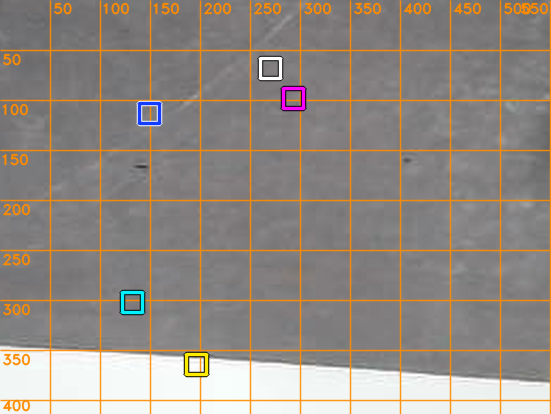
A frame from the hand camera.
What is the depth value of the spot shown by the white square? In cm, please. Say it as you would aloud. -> Thirty-eight centimetres.
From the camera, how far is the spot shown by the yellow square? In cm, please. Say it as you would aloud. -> Seventy-two centimetres.
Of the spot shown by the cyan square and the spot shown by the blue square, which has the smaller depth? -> The spot shown by the blue square.
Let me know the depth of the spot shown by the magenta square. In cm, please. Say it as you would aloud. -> Forty centimetres.
